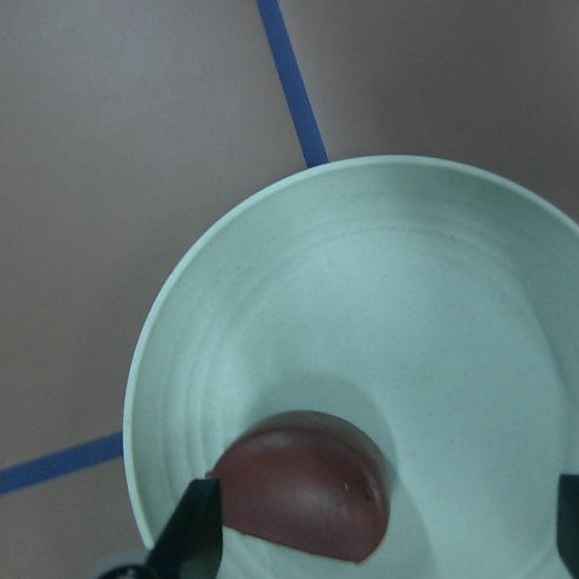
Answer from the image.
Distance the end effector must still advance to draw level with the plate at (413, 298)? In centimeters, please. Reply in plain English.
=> The remaining forward travel before the fingers are even with the plate at (413, 298) is 7.8 centimeters.
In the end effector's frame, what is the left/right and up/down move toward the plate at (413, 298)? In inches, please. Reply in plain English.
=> To center the plate at (413, 298) on the tool axis, the gripper moves 0.7 inches right and 1.8 inches up.
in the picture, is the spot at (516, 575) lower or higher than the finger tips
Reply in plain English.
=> In the picture, the spot at (516, 575) appears lower than the finger tips.
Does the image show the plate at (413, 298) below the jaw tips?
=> No.
